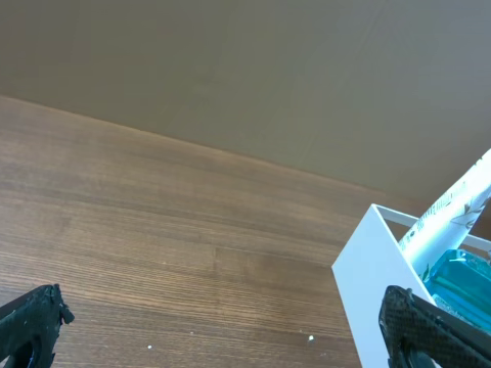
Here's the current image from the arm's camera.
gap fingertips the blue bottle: 0.270 m
